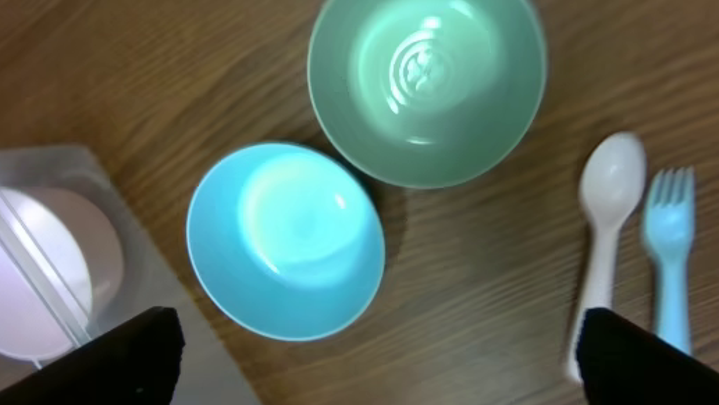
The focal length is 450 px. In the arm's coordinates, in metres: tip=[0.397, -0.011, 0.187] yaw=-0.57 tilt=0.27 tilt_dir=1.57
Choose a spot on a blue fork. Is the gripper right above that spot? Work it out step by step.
Blue fork: pixel (669, 220)
Going straight down, the gripper lands at: (417, 172)
Offset right in the picture ≈ 0.145 m
Offset up in the picture ≈ -0.028 m
Picture right, in the arm's axes = (cos(yaw), sin(yaw)) = (cos(-0.57), sin(-0.57)) = (0.842, -0.540)
Picture up, in the arm's axes = (-sin(yaw), cos(yaw)) = (0.540, 0.842)
Move = offset right * picture right + offset up * picture up = 0.145 * (0.842, -0.540) + (-0.028) * (0.540, 0.842) = (0.107, -0.102) m
Target = tip + move = (0.397, -0.011) + (0.107, -0.102) = (0.504, -0.113) m
Length of the move = sqrt(0.107^2 + (-0.102)^2) = 0.148 m
Lined up (within 0.02 m)? 0.148 >= 0.02, so no
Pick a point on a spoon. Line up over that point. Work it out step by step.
Spoon: pixel (614, 177)
Going straight down, the gripper lands at: (417, 172)
Offset right in the picture ≈ 0.111 m
Offset up in the picture ≈ -0.004 m
Picture right, in the arm's axes = (cos(yaw), sin(yaw)) = (cos(-0.57), sin(-0.57)) = (0.842, -0.540)
Picture up, in the arm's axes = (-sin(yaw), cos(yaw)) = (0.540, 0.842)
Move = offset right * picture right + offset up * picture up = 0.111 * (0.842, -0.540) + (-0.004) * (0.540, 0.842) = (0.091, -0.063) m
Target = tip + move = (0.397, -0.011) + (0.091, -0.063) = (0.488, -0.074) m
Length of the move = sqrt(0.091^2 + (-0.063)^2) = 0.111 m
Lined up already (within 0.02 m)? 0.111 >= 0.02, so no
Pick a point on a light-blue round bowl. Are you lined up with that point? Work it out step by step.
Light-blue round bowl: pixel (283, 226)
Going straight down, the gripper lands at: (417, 172)
Offset right in the picture ≈ -0.092 m
Offset up in the picture ≈ -0.049 m
Picture right, in the arm's axes = (cos(yaw), sin(yaw)) = (cos(-0.57), sin(-0.57)) = (0.842, -0.540)
Picture up, in the arm's axes = (-sin(yaw), cos(yaw)) = (0.540, 0.842)
Move = offset right * picture right + offset up * picture up = -0.092 * (0.842, -0.540) + (-0.049) * (0.540, 0.842) = (-0.104, 0.008) m
Target = tip + move = (0.397, -0.011) + (-0.104, 0.008) = (0.293, -0.003) m
Length of the move = sqrt((-0.104)^2 + 0.008^2) = 0.104 m
Lined up (within 0.02 m)? 0.104 >= 0.02, so no
